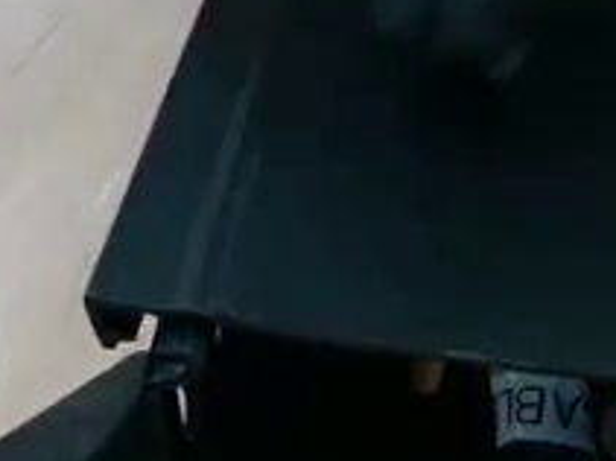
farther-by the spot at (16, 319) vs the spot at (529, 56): 4.0 centimeters
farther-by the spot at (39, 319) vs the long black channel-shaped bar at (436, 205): 4.9 centimeters
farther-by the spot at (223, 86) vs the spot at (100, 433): 2.1 centimeters
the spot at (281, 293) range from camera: 8.8 centimeters
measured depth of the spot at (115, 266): 9.1 centimeters
